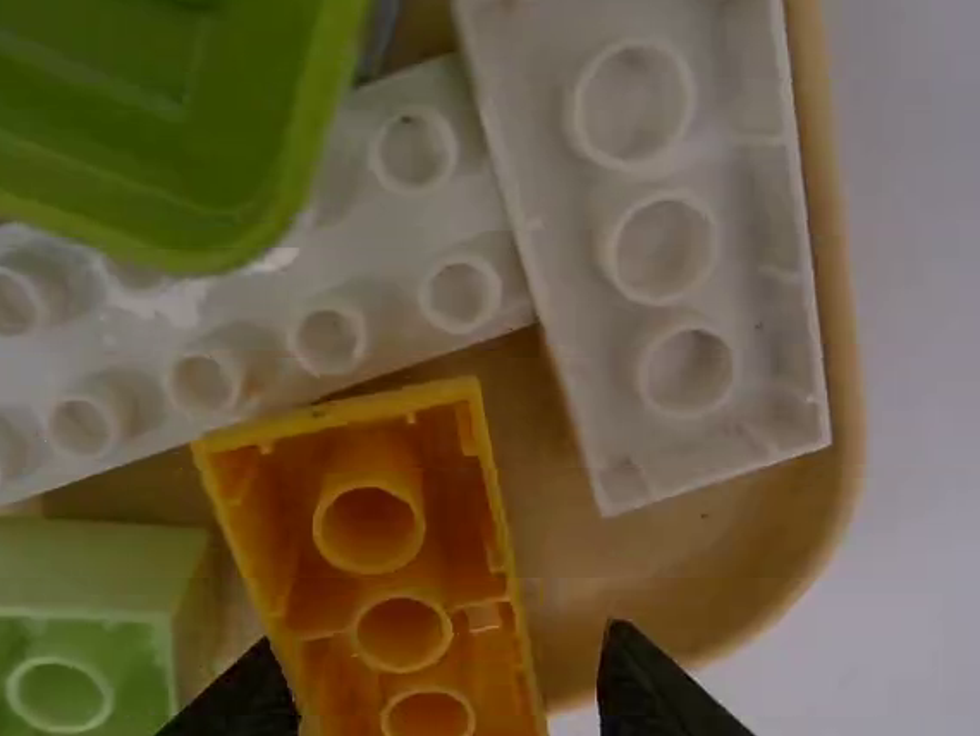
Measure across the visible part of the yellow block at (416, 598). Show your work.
Physical size ≈ 3.1 cm
Endpoints: (264, 628), (514, 580)
Size in the image = √((514 − 264)² + (628 − 580)²) = 255 px
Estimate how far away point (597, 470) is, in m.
0.09
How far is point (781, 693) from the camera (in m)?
0.13
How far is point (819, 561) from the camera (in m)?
0.10
